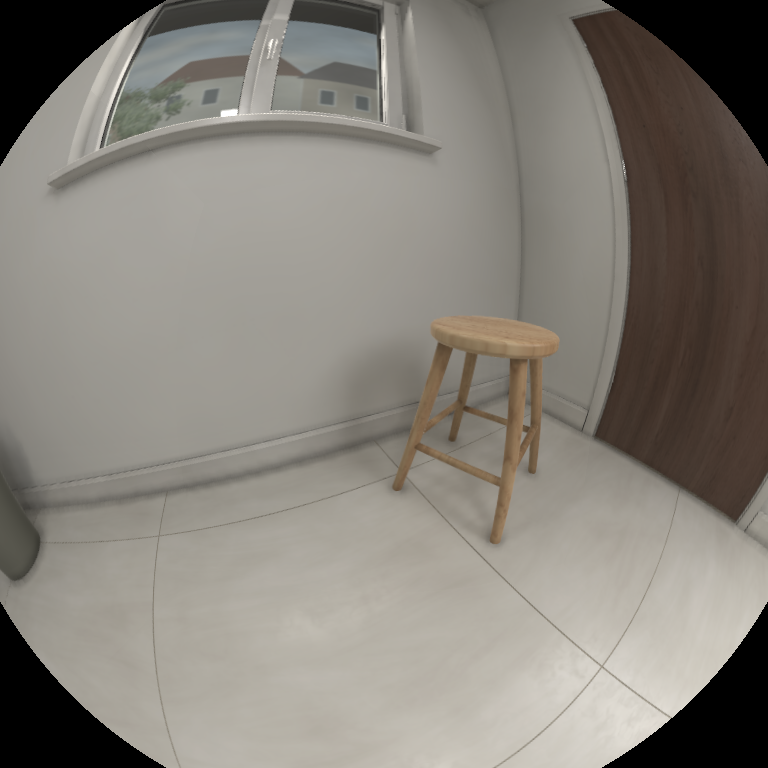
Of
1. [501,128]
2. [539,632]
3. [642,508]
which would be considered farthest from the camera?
[501,128]

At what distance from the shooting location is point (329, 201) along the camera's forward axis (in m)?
0.59

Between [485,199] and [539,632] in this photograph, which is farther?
[485,199]

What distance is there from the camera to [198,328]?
55.5 cm

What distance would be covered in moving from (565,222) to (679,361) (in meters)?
0.67

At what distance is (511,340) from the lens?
41.9cm

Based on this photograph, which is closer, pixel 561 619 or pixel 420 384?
pixel 561 619

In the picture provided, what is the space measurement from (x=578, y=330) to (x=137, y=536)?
1.65m

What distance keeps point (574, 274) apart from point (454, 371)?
2.107 ft

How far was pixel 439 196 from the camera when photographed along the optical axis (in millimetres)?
725

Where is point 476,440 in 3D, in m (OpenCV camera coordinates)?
(0.333, 0.203, 0.904)

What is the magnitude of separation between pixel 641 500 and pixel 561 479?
316 millimetres

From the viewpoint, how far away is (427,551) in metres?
0.51

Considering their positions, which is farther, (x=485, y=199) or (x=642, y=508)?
(x=485, y=199)

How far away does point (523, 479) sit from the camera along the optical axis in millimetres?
696

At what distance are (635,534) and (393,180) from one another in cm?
124.1

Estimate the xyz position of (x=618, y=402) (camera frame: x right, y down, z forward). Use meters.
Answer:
(0.885, 0.070, 0.728)

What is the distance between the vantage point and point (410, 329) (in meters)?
0.86

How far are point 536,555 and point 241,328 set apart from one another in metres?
0.92

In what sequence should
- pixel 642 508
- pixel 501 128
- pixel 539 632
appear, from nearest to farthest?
pixel 539 632 < pixel 642 508 < pixel 501 128

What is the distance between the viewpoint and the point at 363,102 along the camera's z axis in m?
1.67

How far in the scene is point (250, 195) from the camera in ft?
1.62

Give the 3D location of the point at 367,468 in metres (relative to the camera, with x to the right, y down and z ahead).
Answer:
(-0.051, 0.260, 0.789)
